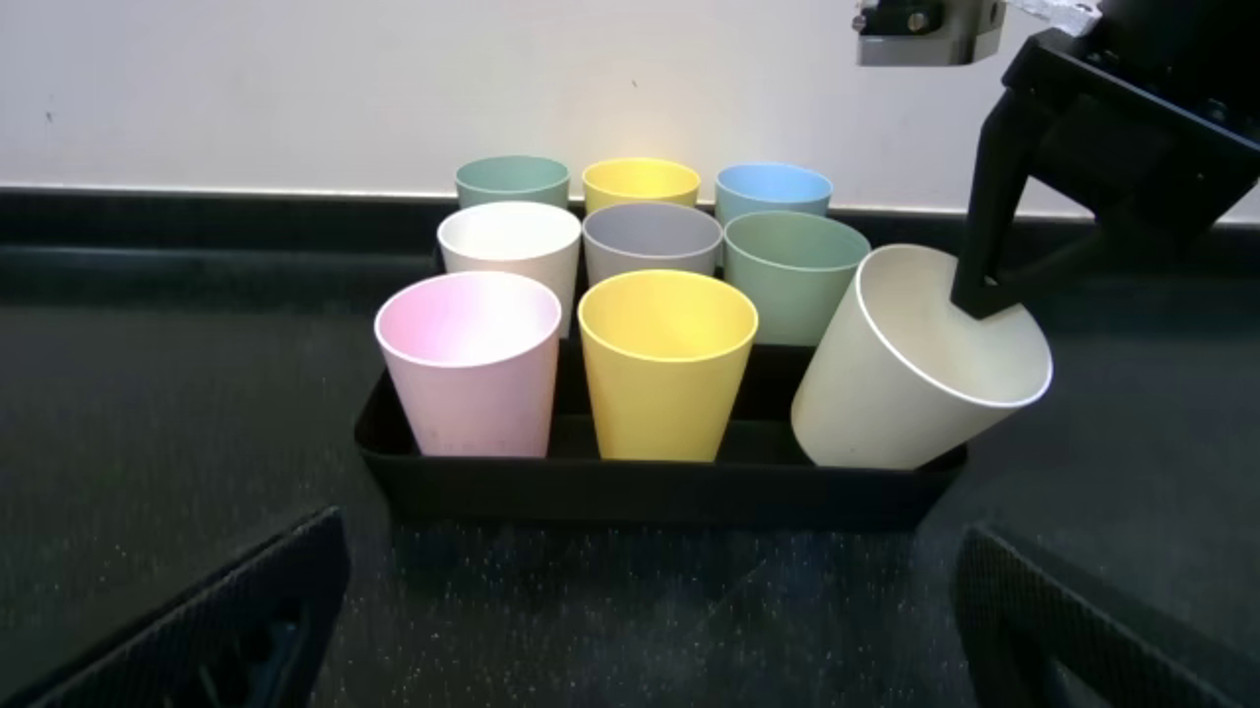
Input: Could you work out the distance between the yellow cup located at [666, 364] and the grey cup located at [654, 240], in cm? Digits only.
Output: 15.9
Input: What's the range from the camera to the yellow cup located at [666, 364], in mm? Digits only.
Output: 238
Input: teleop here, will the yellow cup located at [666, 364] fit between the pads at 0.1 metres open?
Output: Yep.
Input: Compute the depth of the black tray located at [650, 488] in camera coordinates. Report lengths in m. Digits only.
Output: 0.266
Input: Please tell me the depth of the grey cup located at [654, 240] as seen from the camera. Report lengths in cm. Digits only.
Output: 38.0
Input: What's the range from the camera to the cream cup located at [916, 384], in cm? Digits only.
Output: 22.5
